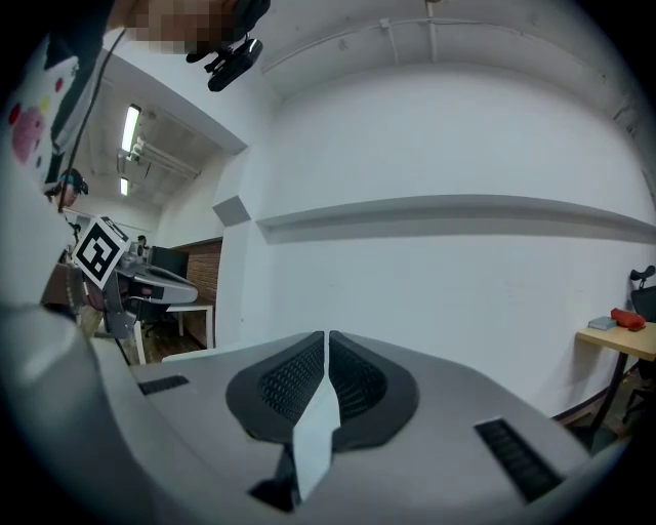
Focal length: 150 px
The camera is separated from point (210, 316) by 1476 mm.
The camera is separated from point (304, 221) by 1074 mm.
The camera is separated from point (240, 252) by 1093 mm.
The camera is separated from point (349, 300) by 881 mm.
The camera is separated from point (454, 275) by 658 mm.
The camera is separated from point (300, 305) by 1015 mm.
